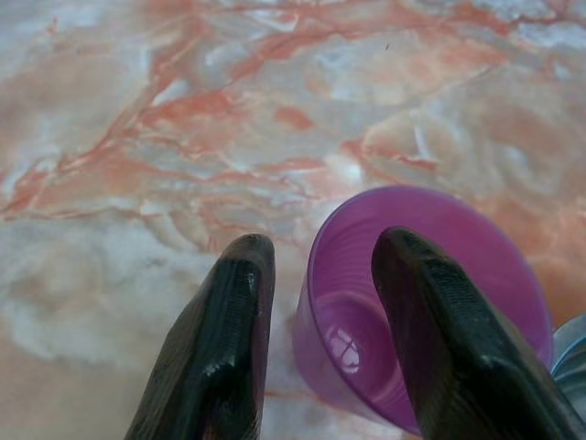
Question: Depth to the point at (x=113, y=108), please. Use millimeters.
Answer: 226 mm

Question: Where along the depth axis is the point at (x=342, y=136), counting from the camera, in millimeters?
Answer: 244 mm

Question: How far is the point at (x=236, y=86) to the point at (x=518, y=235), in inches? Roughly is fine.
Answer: 8 in

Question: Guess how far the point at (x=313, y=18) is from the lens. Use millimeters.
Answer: 310 mm

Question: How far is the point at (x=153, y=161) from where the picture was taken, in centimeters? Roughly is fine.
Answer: 21 cm

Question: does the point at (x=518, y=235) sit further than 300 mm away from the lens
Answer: nope

